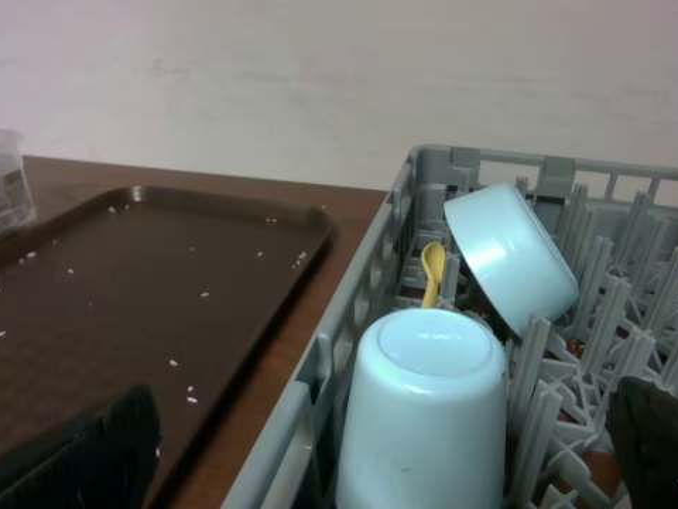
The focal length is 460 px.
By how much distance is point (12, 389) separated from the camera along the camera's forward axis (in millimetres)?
328

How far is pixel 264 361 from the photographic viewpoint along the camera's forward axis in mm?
351

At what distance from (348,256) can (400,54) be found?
252mm

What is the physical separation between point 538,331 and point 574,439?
78mm

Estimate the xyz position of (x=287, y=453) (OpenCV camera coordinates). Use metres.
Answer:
(-0.020, 0.078, 0.181)

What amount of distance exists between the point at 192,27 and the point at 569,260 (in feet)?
1.716

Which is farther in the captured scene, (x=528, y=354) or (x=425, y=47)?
(x=425, y=47)

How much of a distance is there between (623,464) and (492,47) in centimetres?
51.9

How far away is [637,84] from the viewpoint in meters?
0.481

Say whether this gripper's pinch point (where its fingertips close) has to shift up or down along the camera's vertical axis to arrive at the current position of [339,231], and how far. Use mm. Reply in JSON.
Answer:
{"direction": "up", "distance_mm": 61}

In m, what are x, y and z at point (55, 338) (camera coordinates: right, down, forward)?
(-0.218, 0.065, 0.371)

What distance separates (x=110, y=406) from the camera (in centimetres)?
8.6

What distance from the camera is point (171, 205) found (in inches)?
22.88

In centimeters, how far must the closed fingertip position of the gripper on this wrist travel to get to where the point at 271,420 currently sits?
9.7

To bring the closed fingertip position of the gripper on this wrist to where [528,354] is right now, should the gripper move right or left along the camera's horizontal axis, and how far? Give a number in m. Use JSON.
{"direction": "right", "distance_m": 0.101}

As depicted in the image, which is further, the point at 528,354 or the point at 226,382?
the point at 226,382

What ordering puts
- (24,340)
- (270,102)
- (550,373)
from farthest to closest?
(270,102) → (24,340) → (550,373)

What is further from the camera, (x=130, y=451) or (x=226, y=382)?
(x=226, y=382)

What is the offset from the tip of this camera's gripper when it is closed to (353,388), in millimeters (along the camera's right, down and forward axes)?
(-1, 18, 85)

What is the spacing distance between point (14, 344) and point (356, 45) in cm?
45.0

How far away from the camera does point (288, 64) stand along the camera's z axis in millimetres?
574

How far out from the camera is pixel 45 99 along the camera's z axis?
69.0cm

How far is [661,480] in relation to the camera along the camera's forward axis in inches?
2.76

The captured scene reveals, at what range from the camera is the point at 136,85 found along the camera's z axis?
0.642 metres

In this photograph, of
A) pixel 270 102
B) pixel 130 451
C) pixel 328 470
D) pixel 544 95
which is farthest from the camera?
pixel 270 102

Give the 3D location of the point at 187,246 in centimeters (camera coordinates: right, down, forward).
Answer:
(-15.7, -0.8, 49.3)

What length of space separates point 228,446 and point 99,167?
0.556m
